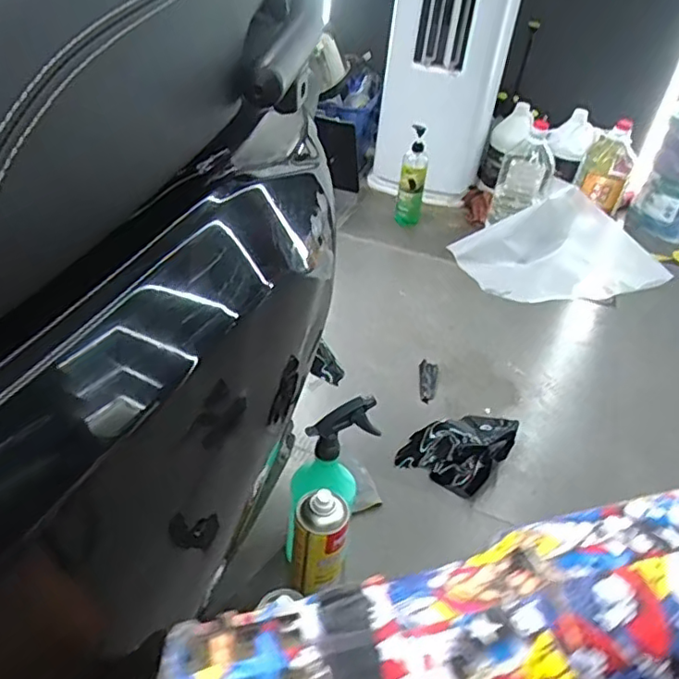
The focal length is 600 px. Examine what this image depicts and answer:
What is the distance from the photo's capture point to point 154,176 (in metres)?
0.28

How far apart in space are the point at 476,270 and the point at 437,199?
322 millimetres

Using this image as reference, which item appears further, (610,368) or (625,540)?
(610,368)

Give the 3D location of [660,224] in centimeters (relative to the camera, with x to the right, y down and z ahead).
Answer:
(102.1, -36.7, 191.9)

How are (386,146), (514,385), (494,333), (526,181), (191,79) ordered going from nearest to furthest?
(191,79) < (514,385) < (494,333) < (526,181) < (386,146)

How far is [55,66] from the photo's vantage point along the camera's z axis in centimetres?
21.9

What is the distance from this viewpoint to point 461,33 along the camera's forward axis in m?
1.70

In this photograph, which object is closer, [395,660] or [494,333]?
[395,660]

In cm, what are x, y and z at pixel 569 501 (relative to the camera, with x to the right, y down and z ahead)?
(41.9, 29.6, 109.7)

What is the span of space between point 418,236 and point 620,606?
5.729 ft

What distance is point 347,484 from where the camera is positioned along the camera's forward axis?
2.761 ft

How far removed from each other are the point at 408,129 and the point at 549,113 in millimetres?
479

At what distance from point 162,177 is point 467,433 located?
945 millimetres

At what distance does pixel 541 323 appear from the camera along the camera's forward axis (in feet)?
5.07

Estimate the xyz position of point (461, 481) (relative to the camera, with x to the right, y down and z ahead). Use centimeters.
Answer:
(22.0, 25.7, 109.0)

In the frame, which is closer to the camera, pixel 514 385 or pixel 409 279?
pixel 514 385

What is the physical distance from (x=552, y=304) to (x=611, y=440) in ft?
1.52

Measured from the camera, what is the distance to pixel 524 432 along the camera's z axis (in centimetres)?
122.4

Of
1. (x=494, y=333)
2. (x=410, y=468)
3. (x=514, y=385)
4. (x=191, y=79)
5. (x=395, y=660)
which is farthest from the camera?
(x=494, y=333)

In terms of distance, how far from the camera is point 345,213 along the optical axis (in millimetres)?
1873

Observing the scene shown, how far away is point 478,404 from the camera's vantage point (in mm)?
1280

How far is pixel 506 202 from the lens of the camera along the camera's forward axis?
1.78 m

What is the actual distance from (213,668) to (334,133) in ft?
2.12
